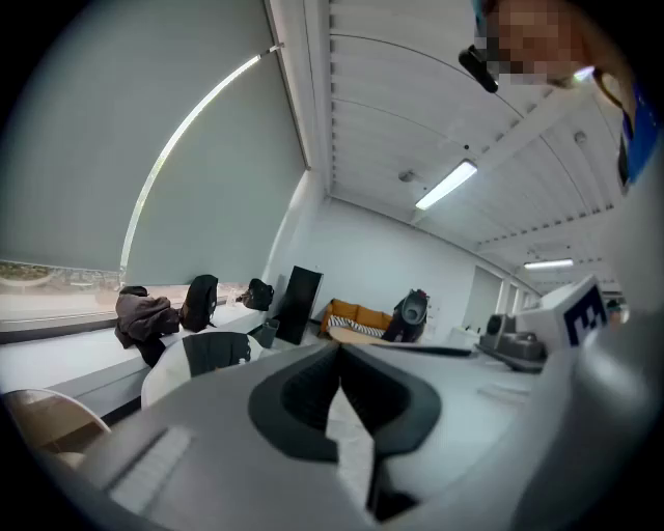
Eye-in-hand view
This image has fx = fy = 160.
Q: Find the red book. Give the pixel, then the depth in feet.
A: The camera can't see the red book from here.
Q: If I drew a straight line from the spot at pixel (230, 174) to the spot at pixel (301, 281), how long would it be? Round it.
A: I'd say 5 feet.
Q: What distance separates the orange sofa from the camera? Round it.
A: The camera is 10 feet from the orange sofa.
